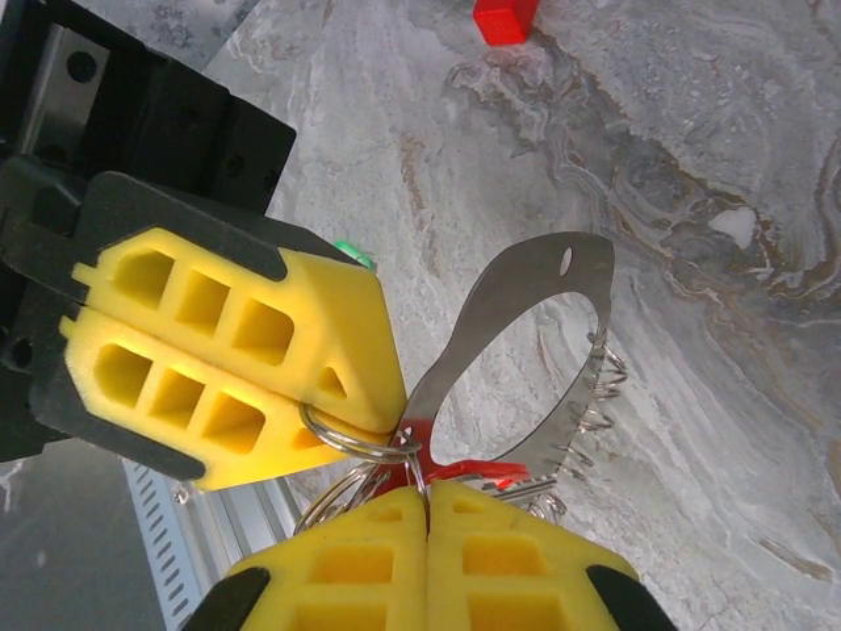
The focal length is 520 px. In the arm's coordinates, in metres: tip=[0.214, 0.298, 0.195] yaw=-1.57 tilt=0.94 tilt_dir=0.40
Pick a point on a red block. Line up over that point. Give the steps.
Red block: at (503, 20)
Going straight down, the gripper lands at: (610, 518)
Offset right in the picture ≈ -0.014 m
Offset up in the picture ≈ 0.302 m
Picture right, in the arm's axes = (cos(yaw), sin(yaw)) = (cos(-1.57), sin(-1.57)) = (0.001, -1.000)
Picture up, in the arm's axes = (-sin(yaw), cos(yaw)) = (1.000, 0.001)
Move = offset right × picture right + offset up × picture up = -0.014 × (0.001, -1.000) + 0.302 × (1.000, 0.001) = (0.302, 0.014) m
Target = tip + move = (0.214, 0.298) + (0.302, 0.014) = (0.516, 0.312) m
Distance to move = √(0.302² + 0.014²) = 0.302 m
Already lined up (within 0.02 m)? 0.302 ≥ 0.02, so no
